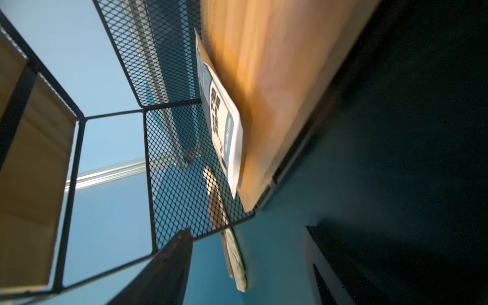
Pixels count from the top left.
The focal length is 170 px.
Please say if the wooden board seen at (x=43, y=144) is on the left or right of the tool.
My answer: left.
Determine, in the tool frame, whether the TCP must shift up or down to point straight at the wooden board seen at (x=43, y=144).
Move up.
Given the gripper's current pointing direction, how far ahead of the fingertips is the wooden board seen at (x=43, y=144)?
About 62 millimetres, forward only.
